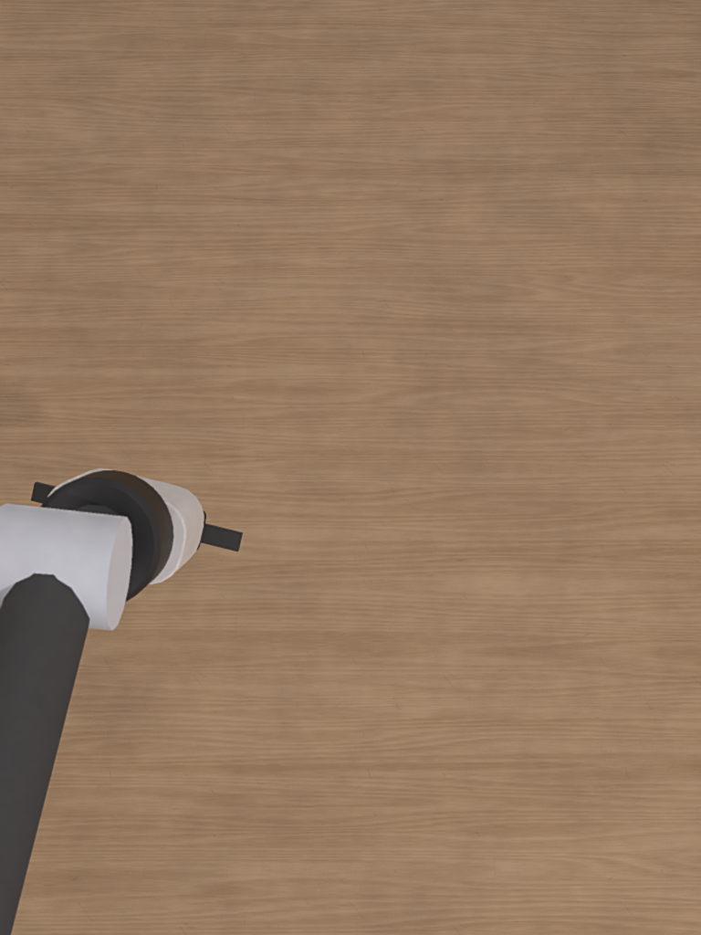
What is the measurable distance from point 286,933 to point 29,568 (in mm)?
379

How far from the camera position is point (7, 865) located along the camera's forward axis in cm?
61.0

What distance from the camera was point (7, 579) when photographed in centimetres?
68.6

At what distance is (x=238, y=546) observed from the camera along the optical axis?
0.879m

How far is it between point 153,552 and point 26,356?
1.482 feet

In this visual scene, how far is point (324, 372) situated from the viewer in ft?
3.871

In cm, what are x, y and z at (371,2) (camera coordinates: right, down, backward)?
(2.0, -42.8, -139.9)

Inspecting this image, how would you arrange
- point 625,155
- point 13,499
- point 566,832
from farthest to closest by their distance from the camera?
1. point 625,155
2. point 13,499
3. point 566,832

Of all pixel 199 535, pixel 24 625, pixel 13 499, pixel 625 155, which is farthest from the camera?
pixel 625 155

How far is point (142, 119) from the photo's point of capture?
1.318 m

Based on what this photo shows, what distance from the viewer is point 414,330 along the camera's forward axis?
1202mm

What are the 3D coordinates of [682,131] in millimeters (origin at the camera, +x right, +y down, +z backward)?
(288, -292, -1320)

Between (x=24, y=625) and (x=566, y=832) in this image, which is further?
(x=566, y=832)

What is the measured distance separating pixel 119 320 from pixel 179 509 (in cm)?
41.6

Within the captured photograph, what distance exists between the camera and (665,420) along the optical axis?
3.808ft

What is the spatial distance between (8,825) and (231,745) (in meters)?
0.408

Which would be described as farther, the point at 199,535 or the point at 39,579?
the point at 199,535

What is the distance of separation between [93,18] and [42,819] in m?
0.749

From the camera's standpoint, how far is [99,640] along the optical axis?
105.7 cm

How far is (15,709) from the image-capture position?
0.643 m

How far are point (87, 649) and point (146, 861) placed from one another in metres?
0.157

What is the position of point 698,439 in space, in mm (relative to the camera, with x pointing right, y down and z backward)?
(264, -21, -1152)

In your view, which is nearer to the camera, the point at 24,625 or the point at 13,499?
the point at 24,625
